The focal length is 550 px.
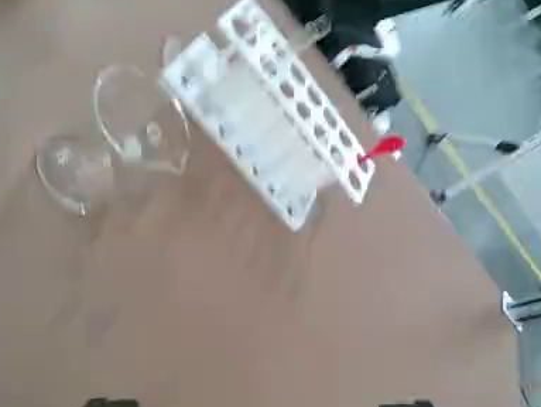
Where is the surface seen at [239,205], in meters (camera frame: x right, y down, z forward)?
(-0.032, 0.003, 0.572)

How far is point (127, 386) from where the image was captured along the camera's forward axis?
41.0 centimetres

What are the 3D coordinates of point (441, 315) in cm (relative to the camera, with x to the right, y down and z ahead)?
(25.6, 16.9, 79.6)

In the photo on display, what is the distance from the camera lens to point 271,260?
576 mm

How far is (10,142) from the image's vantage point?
0.419 metres

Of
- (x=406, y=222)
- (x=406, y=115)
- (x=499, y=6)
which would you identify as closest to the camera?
(x=406, y=222)

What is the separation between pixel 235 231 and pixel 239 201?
0.037 m

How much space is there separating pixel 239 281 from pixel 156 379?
13.5 centimetres

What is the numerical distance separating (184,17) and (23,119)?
0.251m

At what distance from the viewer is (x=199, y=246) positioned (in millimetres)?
513

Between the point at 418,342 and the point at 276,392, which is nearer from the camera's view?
the point at 276,392

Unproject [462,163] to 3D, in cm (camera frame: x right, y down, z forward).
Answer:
(112.2, -23.2, 315.7)

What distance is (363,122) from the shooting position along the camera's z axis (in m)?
0.834

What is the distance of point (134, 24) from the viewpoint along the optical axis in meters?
0.561

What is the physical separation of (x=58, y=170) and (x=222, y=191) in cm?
17.1

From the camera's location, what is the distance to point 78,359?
1.283 feet

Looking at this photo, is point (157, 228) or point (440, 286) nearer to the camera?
point (157, 228)

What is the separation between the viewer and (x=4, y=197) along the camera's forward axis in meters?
0.400

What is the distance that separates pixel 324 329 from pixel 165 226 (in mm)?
217

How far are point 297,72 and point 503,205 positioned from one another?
3.136 metres

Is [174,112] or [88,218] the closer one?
[88,218]

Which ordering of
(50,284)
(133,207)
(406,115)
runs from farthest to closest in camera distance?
(406,115) > (133,207) > (50,284)

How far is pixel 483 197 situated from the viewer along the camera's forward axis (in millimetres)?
3277
